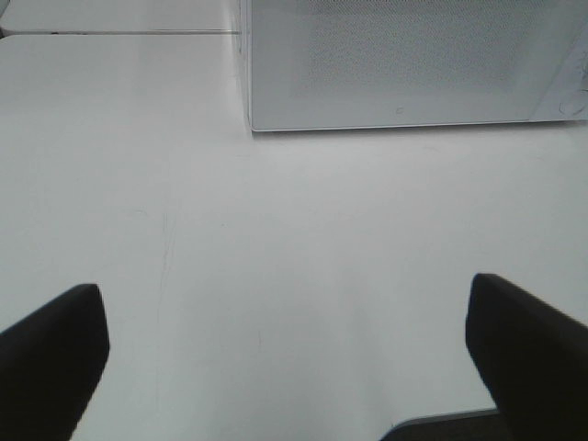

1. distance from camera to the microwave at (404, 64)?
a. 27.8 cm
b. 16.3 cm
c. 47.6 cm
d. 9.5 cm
c
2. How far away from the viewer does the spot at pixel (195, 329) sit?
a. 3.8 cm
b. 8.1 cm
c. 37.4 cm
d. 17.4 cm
c
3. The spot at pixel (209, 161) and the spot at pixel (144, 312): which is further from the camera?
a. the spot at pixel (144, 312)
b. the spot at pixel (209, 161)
b
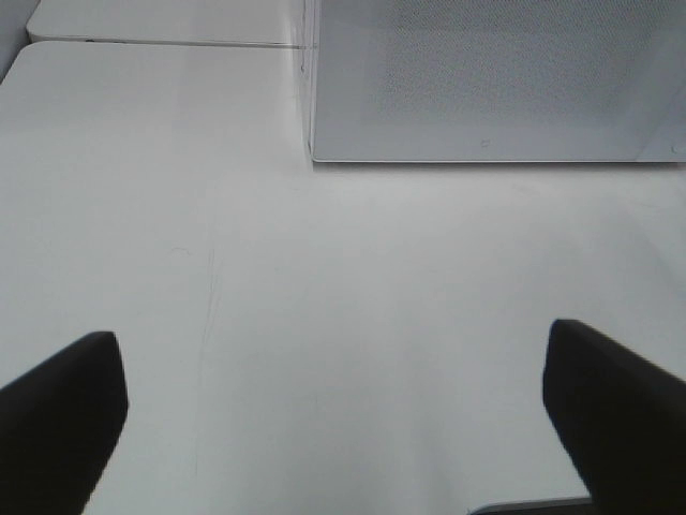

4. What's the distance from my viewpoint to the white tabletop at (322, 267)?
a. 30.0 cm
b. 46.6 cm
b
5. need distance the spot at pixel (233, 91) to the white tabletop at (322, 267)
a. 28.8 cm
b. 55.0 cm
a
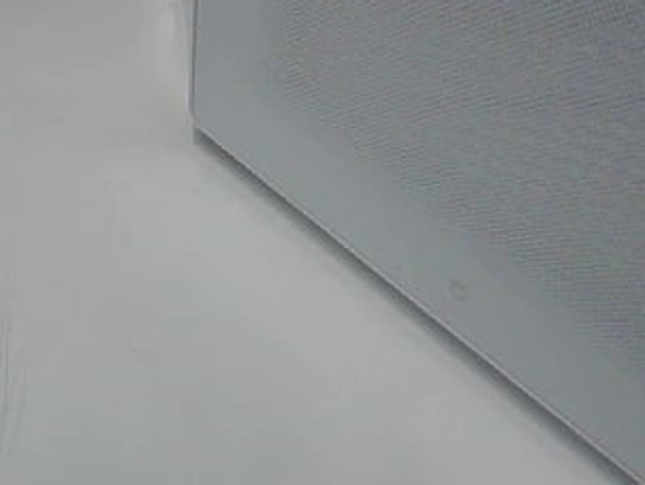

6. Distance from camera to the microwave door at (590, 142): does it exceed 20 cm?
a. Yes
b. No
a
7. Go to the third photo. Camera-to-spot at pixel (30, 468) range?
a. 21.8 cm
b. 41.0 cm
b
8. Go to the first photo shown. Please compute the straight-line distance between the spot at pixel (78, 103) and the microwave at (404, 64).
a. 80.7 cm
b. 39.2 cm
b
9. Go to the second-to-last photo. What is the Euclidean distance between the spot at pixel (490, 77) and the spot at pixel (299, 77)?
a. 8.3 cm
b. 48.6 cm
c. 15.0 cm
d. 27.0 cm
d
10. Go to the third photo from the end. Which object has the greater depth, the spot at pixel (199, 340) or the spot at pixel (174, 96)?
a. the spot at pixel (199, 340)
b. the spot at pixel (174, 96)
b
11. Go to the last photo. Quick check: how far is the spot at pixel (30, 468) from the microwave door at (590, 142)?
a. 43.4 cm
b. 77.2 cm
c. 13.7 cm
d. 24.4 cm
d
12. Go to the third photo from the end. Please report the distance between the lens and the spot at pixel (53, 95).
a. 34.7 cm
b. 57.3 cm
b
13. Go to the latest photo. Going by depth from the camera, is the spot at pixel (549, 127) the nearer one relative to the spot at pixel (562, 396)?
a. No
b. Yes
b
